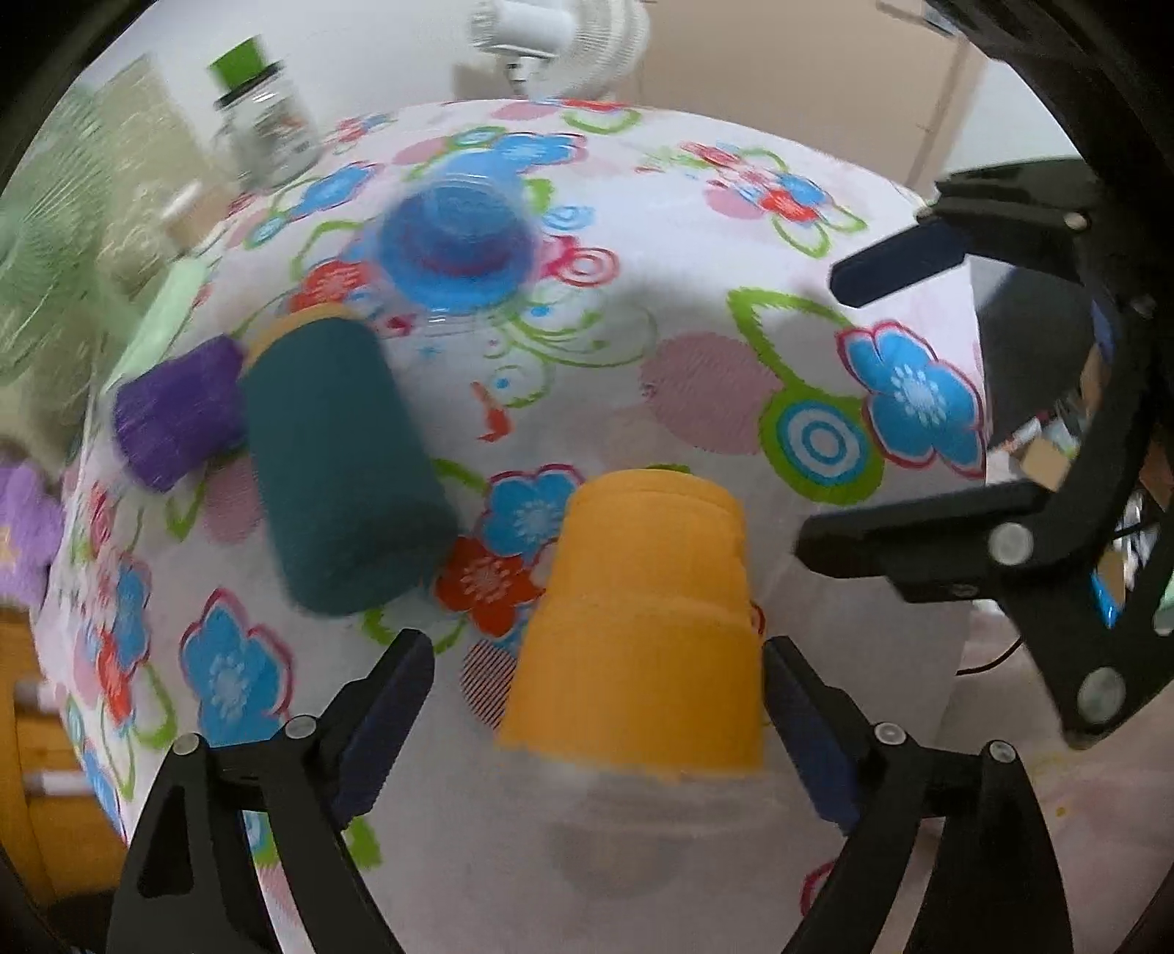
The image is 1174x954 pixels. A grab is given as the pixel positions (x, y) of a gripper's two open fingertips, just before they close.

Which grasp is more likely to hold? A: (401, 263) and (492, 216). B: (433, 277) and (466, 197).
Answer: B

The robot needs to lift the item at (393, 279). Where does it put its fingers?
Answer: [[362, 283], [533, 203]]

